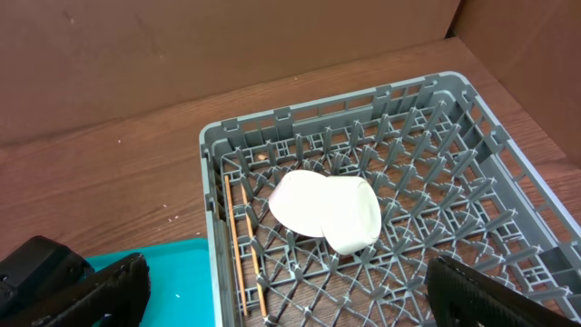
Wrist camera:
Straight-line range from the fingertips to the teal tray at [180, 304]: 447 mm.
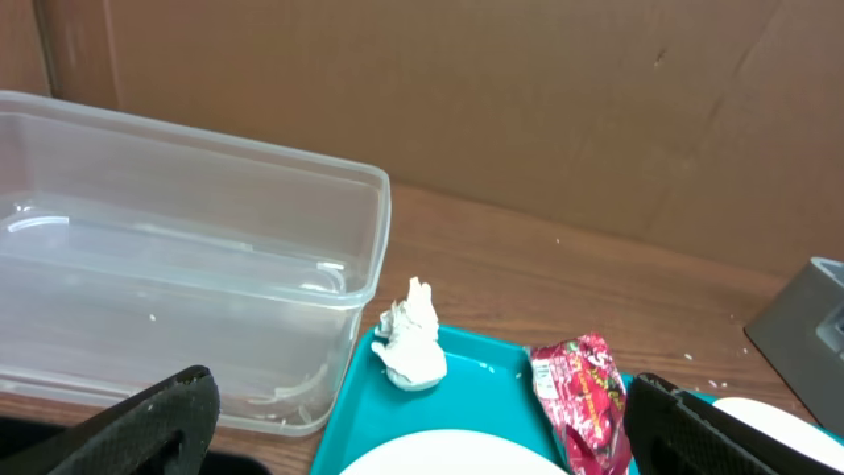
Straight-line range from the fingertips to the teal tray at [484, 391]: 243 mm.
